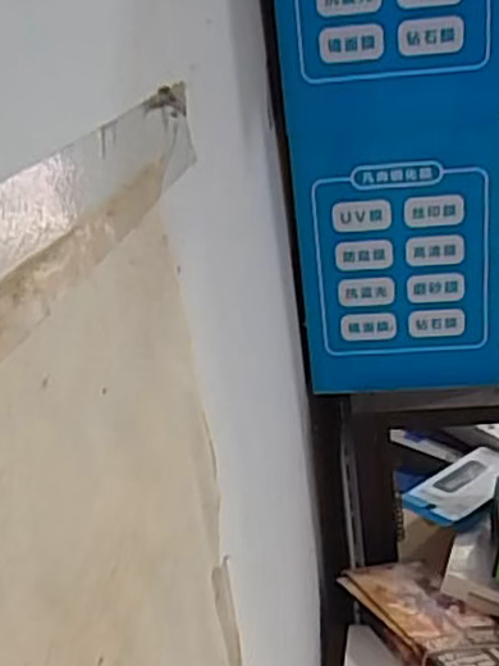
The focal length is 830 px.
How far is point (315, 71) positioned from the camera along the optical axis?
0.814 m

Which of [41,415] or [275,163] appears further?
[275,163]

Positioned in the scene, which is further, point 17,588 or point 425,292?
point 425,292

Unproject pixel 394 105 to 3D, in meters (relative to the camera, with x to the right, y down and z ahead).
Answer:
(0.147, -0.230, 0.843)

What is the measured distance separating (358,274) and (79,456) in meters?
0.646

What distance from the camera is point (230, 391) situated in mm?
897

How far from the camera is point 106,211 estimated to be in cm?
32.7

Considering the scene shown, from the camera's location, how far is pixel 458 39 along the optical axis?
2.649 ft

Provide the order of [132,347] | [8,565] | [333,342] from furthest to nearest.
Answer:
[333,342]
[132,347]
[8,565]

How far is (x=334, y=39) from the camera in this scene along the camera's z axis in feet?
2.633

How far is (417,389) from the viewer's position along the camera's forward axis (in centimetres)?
95.2

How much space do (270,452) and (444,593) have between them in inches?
10.09

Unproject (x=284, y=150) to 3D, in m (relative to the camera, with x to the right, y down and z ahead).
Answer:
(0.036, -0.183, 0.838)

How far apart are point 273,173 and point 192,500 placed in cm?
48.3

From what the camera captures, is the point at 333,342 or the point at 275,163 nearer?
the point at 275,163

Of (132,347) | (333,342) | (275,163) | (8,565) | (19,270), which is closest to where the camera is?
(8,565)

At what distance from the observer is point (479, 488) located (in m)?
1.062

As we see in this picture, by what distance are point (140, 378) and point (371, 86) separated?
0.568m

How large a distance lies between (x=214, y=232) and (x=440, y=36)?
288mm

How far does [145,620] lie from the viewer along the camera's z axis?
32.7 cm

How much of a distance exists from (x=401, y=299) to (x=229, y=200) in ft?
0.775

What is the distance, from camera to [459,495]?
1.054m

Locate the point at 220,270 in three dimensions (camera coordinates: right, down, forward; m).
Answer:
(-0.028, -0.062, 0.836)
